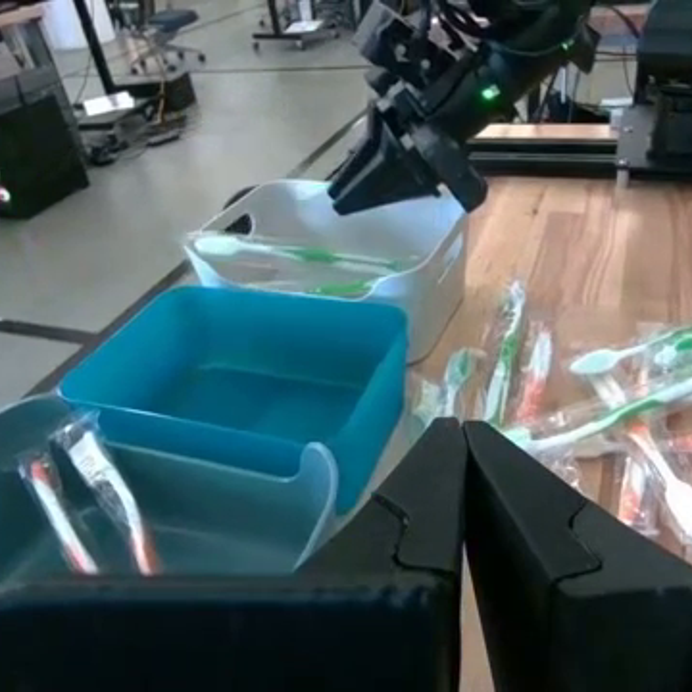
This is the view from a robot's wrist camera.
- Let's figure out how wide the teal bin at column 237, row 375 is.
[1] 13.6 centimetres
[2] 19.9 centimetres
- 2
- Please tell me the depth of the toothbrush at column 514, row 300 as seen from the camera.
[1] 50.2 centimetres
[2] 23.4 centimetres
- 1
